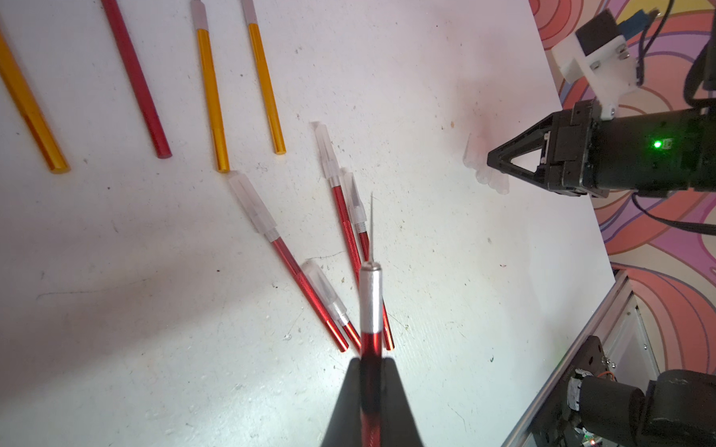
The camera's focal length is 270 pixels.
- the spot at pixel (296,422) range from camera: 7.1 inches
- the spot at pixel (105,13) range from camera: 6.5 inches
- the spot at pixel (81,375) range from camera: 5.4 inches
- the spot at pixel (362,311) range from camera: 3.5 inches
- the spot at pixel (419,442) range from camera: 2.4 inches
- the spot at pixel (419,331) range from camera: 9.5 inches
